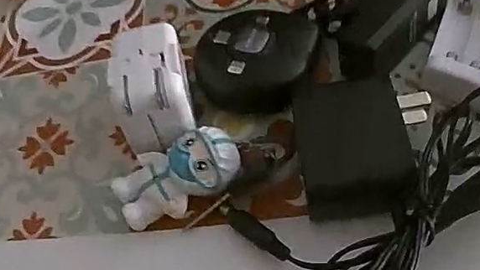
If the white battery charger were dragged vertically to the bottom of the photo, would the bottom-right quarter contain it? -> Yes
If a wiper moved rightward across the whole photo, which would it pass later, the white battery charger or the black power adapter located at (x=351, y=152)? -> The white battery charger
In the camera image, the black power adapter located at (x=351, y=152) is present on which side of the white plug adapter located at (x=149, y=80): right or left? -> Right
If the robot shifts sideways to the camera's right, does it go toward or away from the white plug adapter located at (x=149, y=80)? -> Away from
